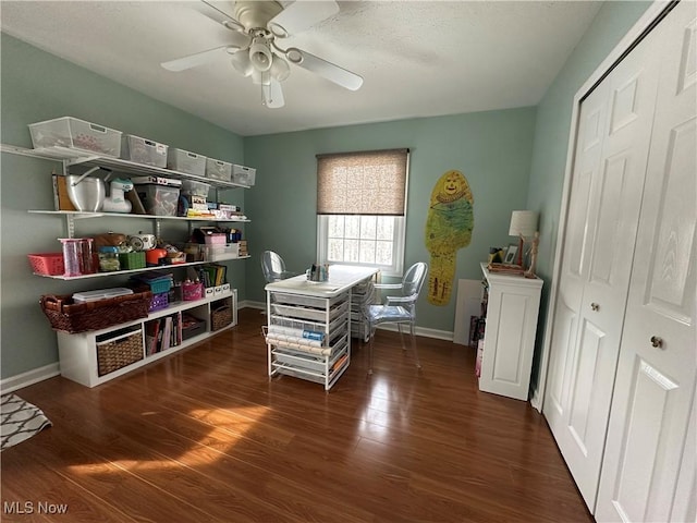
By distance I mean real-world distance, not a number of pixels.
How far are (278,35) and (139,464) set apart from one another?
7.90 feet

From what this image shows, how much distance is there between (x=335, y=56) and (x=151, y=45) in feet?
4.27

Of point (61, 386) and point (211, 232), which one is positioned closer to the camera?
point (61, 386)

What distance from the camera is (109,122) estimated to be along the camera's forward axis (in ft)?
7.94

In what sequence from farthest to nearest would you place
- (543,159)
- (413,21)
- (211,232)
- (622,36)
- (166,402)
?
(211,232) → (543,159) → (166,402) → (413,21) → (622,36)

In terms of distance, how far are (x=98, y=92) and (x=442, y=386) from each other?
3835 millimetres

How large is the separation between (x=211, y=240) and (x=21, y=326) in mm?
1548

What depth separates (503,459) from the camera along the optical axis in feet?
5.03

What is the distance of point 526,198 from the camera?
2848 mm

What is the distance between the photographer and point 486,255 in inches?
119

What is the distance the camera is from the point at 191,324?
9.64ft

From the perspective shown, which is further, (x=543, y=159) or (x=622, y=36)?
(x=543, y=159)

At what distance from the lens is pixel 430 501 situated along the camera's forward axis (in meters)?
1.29

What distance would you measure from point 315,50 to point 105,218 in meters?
2.27

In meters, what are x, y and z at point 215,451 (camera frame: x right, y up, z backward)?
(-0.76, -1.08, -1.55)

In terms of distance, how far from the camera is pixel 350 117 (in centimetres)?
313

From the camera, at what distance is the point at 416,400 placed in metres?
2.05

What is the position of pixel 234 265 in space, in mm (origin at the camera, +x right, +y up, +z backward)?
(-1658, -56, -3967)

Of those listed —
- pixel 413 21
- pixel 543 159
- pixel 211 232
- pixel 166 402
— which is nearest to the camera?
pixel 413 21

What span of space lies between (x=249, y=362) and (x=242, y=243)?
1.54m

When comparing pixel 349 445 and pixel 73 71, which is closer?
pixel 349 445

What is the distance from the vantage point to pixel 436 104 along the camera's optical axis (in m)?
2.74

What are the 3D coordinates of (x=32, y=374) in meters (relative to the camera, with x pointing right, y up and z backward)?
(-2.45, -0.87, -2.11)
